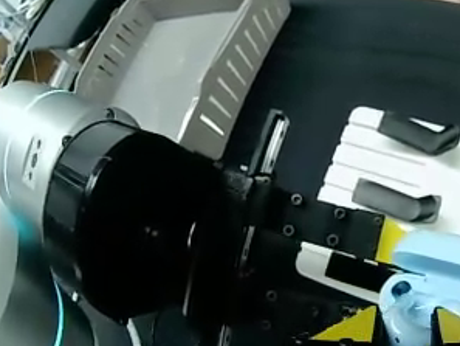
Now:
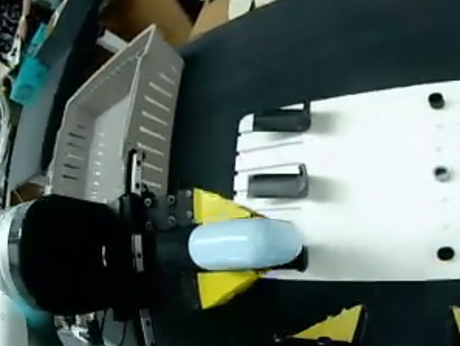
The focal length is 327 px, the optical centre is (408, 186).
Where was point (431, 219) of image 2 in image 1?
out of view
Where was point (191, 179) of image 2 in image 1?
hidden
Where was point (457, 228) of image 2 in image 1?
out of view
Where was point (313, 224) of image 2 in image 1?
hidden
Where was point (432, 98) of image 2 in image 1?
out of view
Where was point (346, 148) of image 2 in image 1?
out of view
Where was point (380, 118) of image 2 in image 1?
out of view
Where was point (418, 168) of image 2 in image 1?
out of view
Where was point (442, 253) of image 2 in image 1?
out of view
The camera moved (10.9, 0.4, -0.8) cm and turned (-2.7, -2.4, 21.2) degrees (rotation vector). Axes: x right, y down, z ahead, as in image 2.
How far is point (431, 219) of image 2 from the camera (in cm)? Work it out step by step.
In image 1: out of view, so can't triangulate
Estimated depth: about 24.6 cm
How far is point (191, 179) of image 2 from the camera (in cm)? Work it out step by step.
In image 1: hidden, so can't triangulate
Estimated depth: about 31.7 cm
